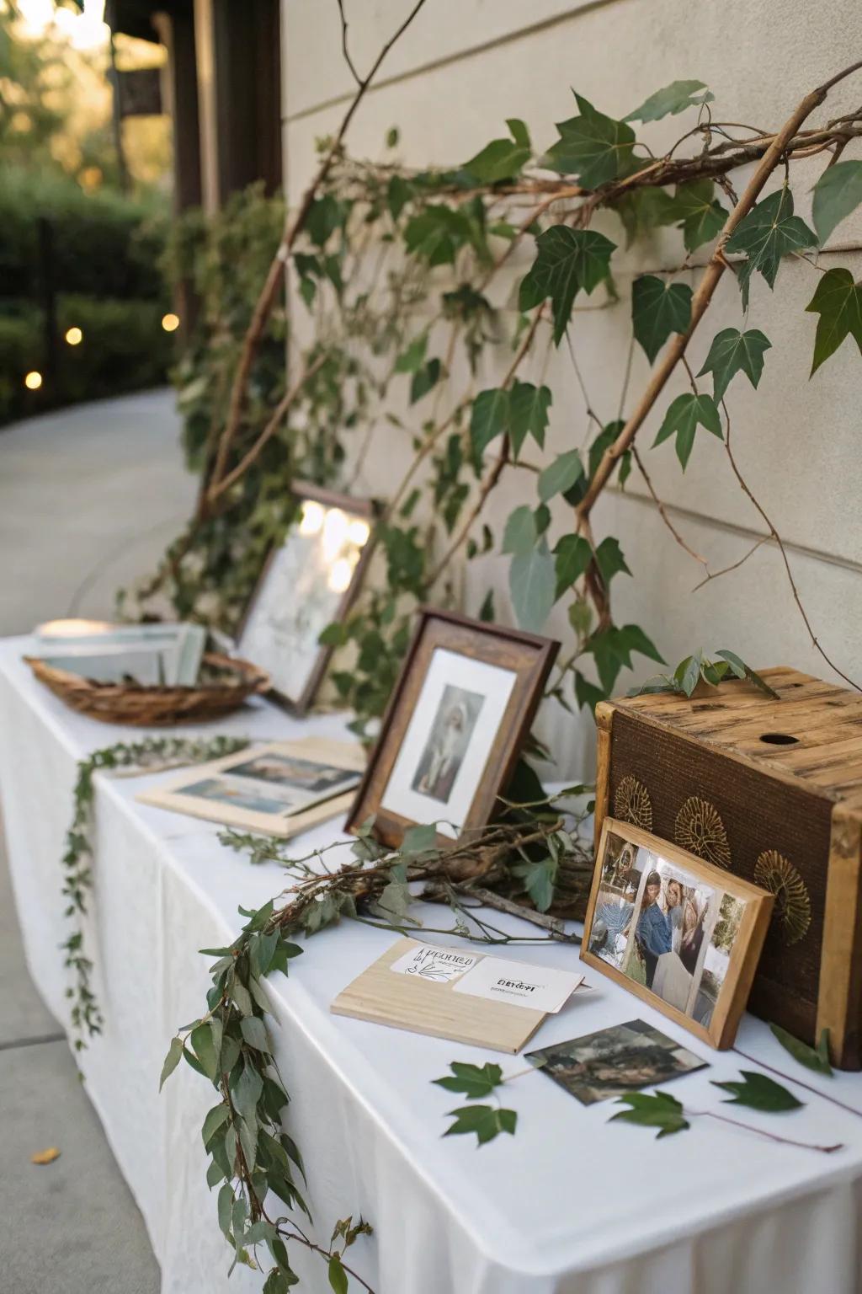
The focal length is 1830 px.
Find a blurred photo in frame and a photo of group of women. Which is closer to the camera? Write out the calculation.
Blurred photo in frame: pixel (306, 591), depth: about 278.2 cm
Photo of group of women: pixel (664, 928), depth: about 174.7 cm
Depths: 174.7 < 278.2
Closer: photo of group of women
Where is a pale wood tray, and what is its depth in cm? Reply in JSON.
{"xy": [433, 1006], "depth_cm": 174.6}
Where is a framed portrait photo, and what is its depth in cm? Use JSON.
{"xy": [451, 726], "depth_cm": 211.1}
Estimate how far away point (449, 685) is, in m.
2.130
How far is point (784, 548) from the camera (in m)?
2.012
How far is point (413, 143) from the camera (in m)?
2.728
